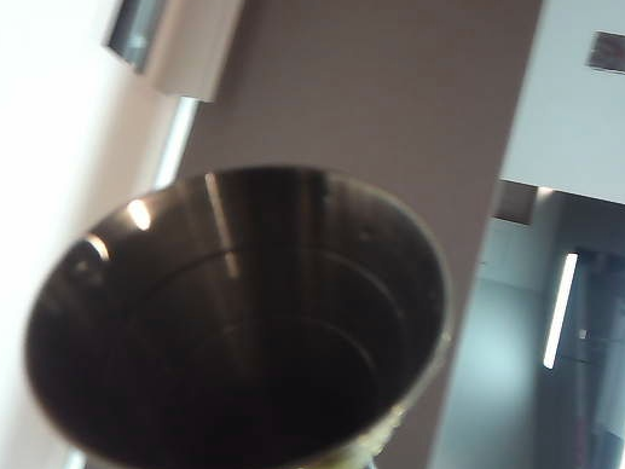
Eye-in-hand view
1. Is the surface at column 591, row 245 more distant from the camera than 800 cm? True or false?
False
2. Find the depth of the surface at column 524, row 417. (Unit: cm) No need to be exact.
About 449 cm
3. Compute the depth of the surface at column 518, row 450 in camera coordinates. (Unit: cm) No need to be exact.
About 448 cm
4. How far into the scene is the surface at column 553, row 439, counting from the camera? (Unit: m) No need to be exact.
About 4.40 m
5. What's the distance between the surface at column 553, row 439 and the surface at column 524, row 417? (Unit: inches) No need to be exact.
About 11 in
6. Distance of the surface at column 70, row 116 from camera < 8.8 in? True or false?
False
